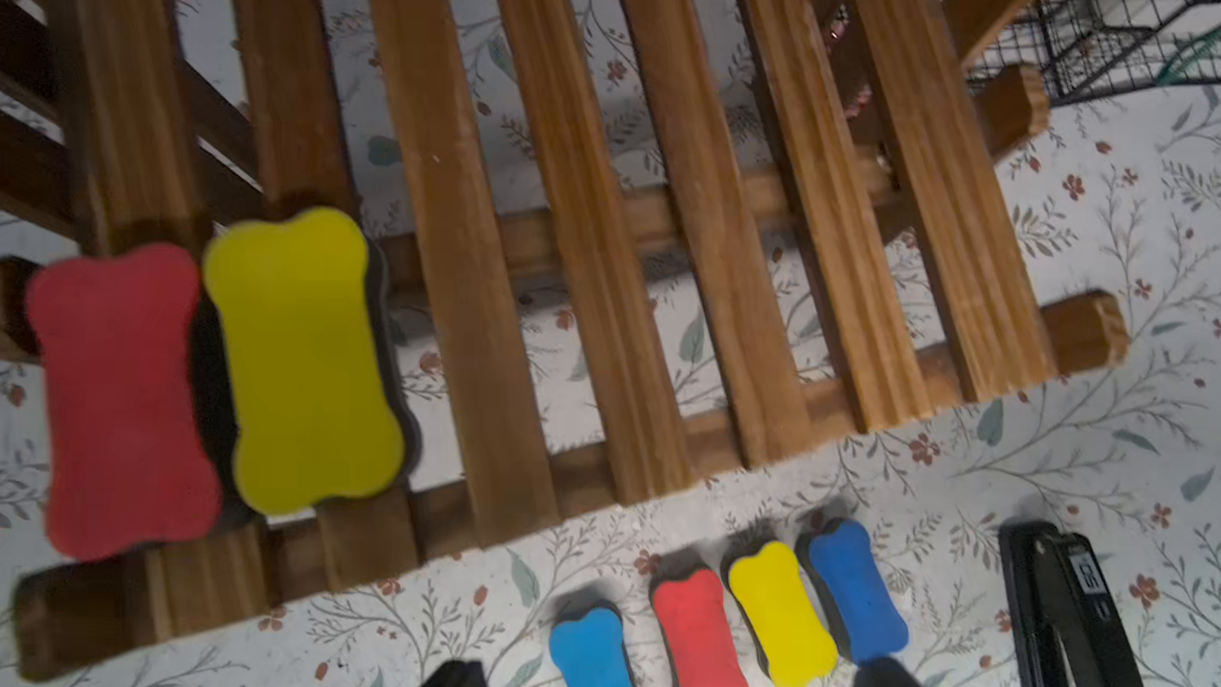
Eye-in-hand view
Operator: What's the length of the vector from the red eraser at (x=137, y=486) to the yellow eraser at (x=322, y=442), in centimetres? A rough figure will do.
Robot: approx. 4 cm
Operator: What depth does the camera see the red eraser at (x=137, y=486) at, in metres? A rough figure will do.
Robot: approx. 0.13 m
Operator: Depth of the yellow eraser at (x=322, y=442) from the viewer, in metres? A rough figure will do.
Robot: approx. 0.14 m
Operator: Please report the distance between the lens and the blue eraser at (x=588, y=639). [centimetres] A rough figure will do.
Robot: approx. 27 cm
